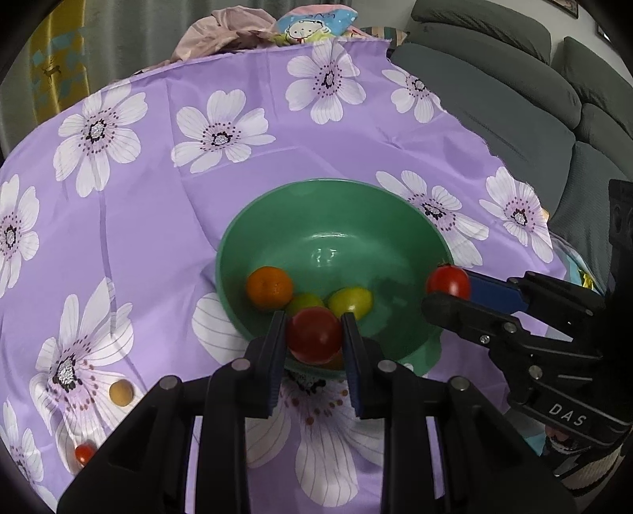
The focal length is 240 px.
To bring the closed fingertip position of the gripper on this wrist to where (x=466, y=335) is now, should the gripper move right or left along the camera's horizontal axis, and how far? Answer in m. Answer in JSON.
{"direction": "right", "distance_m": 0.068}

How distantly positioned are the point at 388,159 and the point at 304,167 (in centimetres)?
20.6

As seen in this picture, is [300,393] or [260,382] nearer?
[260,382]

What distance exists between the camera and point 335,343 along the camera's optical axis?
10.4 cm

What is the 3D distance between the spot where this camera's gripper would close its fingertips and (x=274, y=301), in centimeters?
8.9

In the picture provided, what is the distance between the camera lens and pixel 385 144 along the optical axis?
54.9 cm

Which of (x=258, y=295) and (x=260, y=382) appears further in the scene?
(x=258, y=295)

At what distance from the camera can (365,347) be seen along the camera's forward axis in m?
0.088

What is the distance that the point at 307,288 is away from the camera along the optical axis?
251 millimetres

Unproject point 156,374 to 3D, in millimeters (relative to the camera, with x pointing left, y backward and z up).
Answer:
(155, -176, -112)

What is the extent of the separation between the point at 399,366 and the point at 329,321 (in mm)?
41

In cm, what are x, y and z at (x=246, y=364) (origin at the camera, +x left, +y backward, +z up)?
(2.4, -7.5, -3.6)

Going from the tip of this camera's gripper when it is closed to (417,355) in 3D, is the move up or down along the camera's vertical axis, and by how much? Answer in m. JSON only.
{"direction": "down", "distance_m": 0.028}

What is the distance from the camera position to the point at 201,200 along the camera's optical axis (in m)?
0.324

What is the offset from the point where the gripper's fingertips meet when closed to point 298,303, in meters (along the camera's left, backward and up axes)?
(0.017, -0.081, -0.005)

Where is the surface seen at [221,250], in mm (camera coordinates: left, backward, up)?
(78, -186, 6)

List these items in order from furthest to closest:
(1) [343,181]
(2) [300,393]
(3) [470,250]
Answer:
(3) [470,250]
(1) [343,181]
(2) [300,393]

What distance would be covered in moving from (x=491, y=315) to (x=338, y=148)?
474mm

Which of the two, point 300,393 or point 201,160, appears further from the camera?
point 201,160

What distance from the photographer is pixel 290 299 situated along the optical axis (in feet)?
0.733

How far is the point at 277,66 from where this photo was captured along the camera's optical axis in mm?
443

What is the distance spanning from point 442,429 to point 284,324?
0.258 feet

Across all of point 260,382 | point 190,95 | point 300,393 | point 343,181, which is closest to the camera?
point 260,382

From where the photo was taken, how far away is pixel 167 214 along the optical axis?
30.6cm

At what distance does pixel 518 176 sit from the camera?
41.7 cm

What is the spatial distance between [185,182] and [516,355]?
0.452m

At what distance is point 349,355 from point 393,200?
0.195 m
